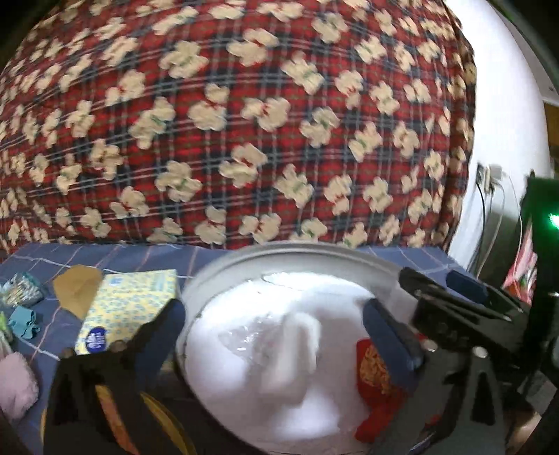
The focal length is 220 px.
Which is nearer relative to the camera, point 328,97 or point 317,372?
point 317,372

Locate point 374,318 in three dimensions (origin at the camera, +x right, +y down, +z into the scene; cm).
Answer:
(5.2, 4.1, 9.6)

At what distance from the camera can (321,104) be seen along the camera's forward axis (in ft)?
1.007

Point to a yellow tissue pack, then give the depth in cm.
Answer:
(129, 301), 15.6 cm

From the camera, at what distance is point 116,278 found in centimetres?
18.3

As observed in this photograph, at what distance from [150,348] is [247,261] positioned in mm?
198

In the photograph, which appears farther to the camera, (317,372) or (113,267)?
(113,267)

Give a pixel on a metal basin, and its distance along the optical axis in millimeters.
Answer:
[210, 280], 215 millimeters

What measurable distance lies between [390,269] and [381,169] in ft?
0.789

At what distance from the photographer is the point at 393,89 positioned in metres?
0.313

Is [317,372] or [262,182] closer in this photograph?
[317,372]

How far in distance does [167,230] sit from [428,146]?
0.600 meters

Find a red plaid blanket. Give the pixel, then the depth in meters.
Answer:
(245, 123), 0.298 meters

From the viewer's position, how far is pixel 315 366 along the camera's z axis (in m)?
0.170

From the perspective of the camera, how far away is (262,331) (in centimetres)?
20.9

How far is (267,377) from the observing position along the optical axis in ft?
0.514

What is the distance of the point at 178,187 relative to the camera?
32.1 cm

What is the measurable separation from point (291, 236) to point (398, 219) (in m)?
0.263

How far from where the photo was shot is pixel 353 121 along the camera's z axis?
1.102ft

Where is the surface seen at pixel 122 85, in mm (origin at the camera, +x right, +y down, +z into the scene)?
(-246, -249, 211)
